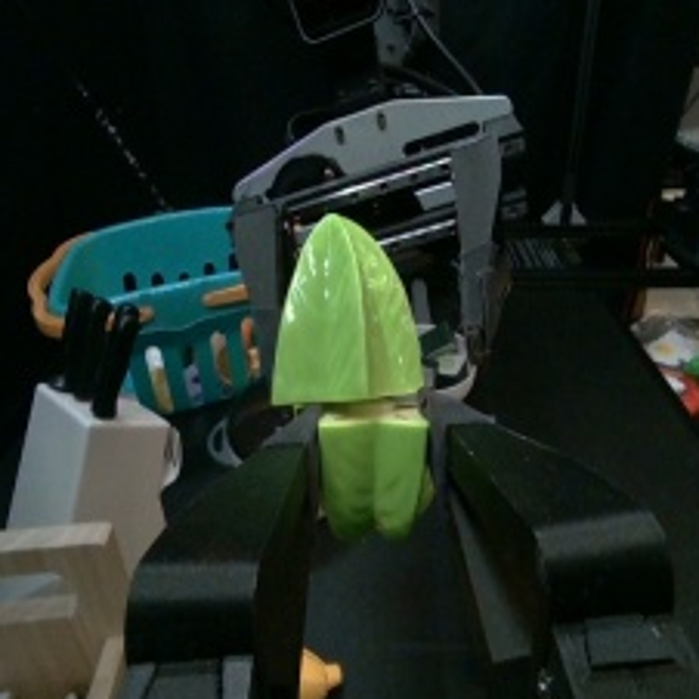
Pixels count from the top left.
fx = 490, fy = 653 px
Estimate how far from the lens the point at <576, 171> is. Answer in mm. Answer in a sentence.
In this image, the depth of the point at <576, 171> is roughly 724 millimetres.
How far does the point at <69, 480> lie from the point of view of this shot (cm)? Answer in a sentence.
In camera coordinates, the point at <69, 480> has a depth of 29.0 centimetres.
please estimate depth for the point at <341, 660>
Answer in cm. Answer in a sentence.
The camera is separated from the point at <341, 660> by 33.1 centimetres.
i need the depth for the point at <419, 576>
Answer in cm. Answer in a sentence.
The point at <419, 576> is at a depth of 37.1 centimetres.
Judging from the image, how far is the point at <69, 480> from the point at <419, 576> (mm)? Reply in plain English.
Straight-line distance, the point at <69, 480> to the point at <419, 576>: 244 millimetres.
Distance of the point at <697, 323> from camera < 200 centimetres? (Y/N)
Y
